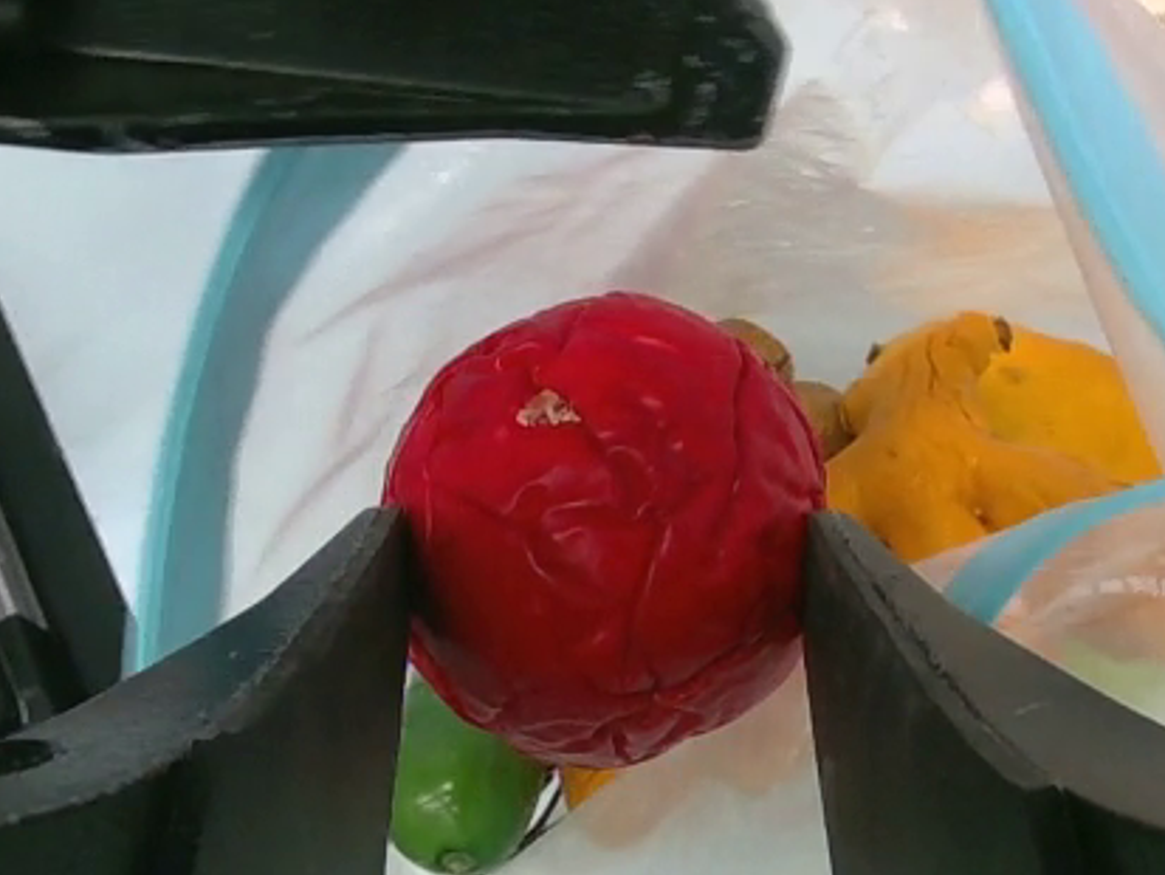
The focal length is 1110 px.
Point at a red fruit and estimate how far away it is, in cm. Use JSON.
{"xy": [610, 523], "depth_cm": 12.5}
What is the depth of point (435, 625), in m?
0.137
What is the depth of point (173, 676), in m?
0.093
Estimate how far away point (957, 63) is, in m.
0.430
